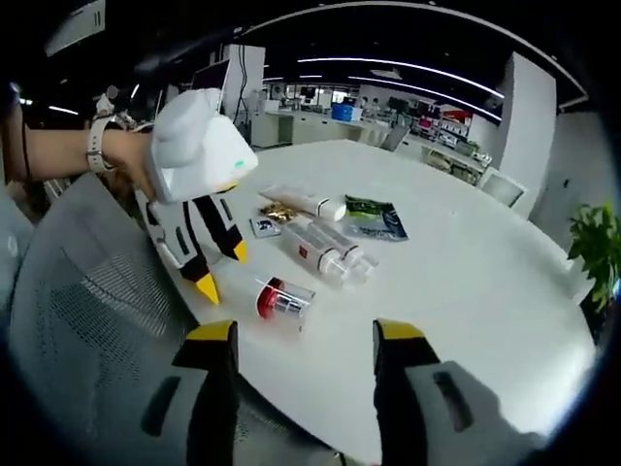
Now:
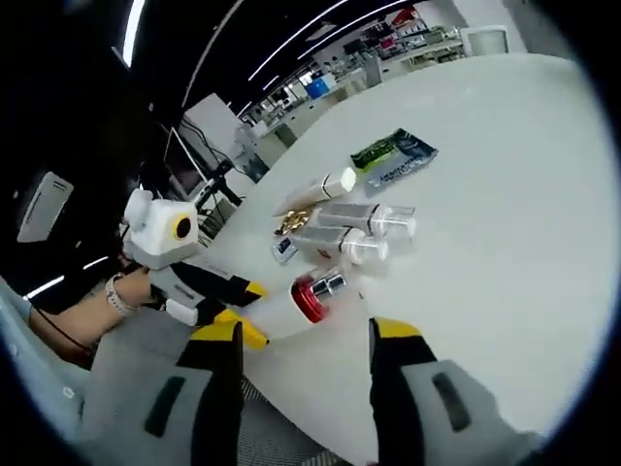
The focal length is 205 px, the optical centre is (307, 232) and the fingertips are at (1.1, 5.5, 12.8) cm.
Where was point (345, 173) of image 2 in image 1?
[341, 208]
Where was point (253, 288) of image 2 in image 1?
[238, 250]
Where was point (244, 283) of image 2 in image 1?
[236, 239]
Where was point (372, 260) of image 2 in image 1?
[334, 276]
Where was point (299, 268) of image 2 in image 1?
[273, 250]
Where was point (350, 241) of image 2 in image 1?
[329, 257]
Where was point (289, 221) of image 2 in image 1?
[274, 209]
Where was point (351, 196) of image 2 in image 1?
[334, 225]
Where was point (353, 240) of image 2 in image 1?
[332, 257]
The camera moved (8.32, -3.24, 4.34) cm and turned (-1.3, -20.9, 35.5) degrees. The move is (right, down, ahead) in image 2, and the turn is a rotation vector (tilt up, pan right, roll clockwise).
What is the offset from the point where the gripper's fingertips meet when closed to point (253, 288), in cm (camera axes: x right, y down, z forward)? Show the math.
Match in image 1: (238, 250)
Lens distortion: small
Without the rotation = (238, 250) rotated by (1.3, 20.9, -35.5) degrees = (331, 258)
Disparity in x = 331 - 253 = 78 px
Pixels from centre = 331 - 307 = 24 px
Depth = (focal length * move right - pixels from centre * move ahead) / disparity = (205 * 8.32 - 24 * 4.34) / 78 = (1705.6 - 104.16) / 78 = 1601.44 / 78 = 20.5 cm
Right of the camera ~ -5.7 cm
Down from the camera ~ 6.0 cm
From the fingertips = (right, down, depth) - fingertips = (-5.7, 6.0, 20.5) - (1.1, 5.5, 12.8) = (-6.8, 0.5, 7.7) cm
Between the fingers? no
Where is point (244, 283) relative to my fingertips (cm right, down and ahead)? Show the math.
Match in image 1: (236, 239)
Lens distortion: small
Without the rotation = (236, 239) rotated by (1.3, 20.9, -35.5) degrees = (324, 250)
Disparity in x = 324 - 244 = 80 px
Pixels from centre = 324 - 307 = 17 px
Depth = (focal length * move right - pixels from centre * move ahead) / disparity = (205 * 8.32 - 17 * 4.34) / 80 = (1705.6 - 73.78) / 80 = 1631.82 / 80 = 20.4 cm
Right of the camera ~ -6.7 cm
Down from the camera ~ 5.5 cm
From the fingertips = (right, down, depth) - fingertips = (-6.7, 5.5, 20.4) - (1.1, 5.5, 12.8) = (-7.8, 0.0, 7.6) cm
Between the fingers? no
